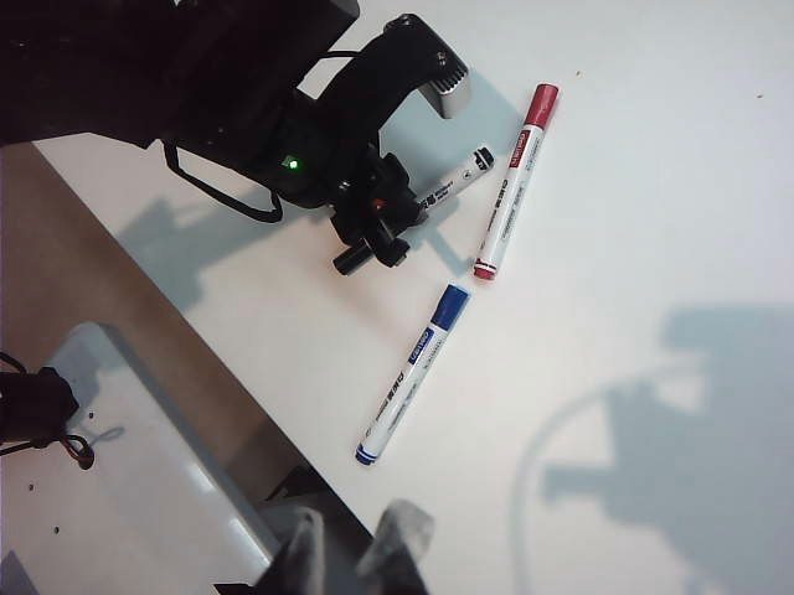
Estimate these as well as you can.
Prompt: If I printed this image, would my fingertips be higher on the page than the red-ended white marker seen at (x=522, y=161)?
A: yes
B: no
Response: B

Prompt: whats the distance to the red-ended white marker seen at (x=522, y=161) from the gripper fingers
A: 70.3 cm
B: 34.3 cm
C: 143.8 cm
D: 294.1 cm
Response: B

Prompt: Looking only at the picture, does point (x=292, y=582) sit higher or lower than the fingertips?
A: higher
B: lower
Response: B

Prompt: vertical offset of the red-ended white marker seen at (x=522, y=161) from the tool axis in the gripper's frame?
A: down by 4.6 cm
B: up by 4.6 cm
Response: A

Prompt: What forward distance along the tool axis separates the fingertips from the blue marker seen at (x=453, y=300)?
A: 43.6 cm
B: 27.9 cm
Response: B

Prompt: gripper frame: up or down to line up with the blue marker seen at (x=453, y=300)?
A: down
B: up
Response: A

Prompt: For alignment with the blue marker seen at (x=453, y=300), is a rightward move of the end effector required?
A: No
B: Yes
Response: B

